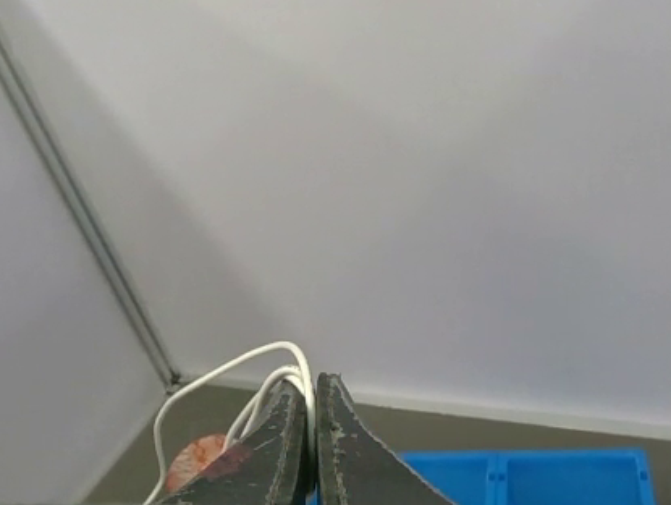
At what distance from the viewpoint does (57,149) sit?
3.376ft

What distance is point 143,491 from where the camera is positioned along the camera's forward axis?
961 millimetres

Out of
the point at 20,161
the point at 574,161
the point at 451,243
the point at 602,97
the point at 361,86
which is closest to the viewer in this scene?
the point at 602,97

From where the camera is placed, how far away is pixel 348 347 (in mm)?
1001

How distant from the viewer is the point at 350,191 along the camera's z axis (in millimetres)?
847

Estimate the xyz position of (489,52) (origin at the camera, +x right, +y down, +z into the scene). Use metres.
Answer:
(0.161, -0.209, 0.682)

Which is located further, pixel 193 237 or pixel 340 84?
pixel 193 237

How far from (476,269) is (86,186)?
0.658 metres

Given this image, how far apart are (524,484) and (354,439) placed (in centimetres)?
68.7

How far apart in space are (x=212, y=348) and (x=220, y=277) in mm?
179

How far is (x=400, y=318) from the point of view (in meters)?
0.924

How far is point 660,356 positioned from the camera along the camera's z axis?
0.777m

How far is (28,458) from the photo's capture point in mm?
974

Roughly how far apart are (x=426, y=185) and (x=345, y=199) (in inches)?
4.63

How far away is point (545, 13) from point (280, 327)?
24.30 inches

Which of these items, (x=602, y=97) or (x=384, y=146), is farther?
(x=384, y=146)

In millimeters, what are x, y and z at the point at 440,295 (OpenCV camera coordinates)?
(144, 60, 871)

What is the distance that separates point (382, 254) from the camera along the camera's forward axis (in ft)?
2.875

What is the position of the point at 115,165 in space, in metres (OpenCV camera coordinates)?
(-0.347, -0.136, 1.008)

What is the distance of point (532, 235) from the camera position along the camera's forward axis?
0.768 m

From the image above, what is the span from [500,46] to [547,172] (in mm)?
148

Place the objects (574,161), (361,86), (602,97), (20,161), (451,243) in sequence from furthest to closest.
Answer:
(20,161)
(451,243)
(361,86)
(574,161)
(602,97)

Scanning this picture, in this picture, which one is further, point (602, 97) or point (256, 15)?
point (256, 15)
